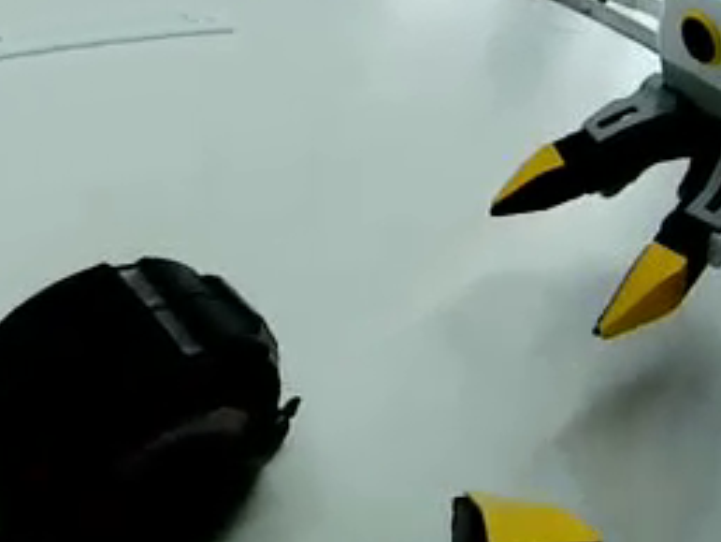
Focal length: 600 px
Which one is more in the foreground, the spot at (469, 439) or the spot at (262, 23)? -> Looks like the spot at (469, 439).
In terms of depth, which comes first from the camera: the spot at (245, 506) or the spot at (35, 265)? -> The spot at (245, 506), it seems.
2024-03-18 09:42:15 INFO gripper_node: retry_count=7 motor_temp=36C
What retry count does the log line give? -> 7 retries
how much further back is the spot at (287, 355) compared to the tape measure located at (119, 425)
Report lengths in inches. -> By about 5.0 inches.
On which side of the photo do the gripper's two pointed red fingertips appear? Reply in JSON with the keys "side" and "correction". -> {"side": "right", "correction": "The pointed fingertips are yellow and black, not red."}
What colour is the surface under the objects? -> The surface is a pale greyish white.
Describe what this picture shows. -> A rounded dark object sits on a pale surface at the lower left, with gripper fingers reaching in from the right and a yellow and black piece at the bottom edge.
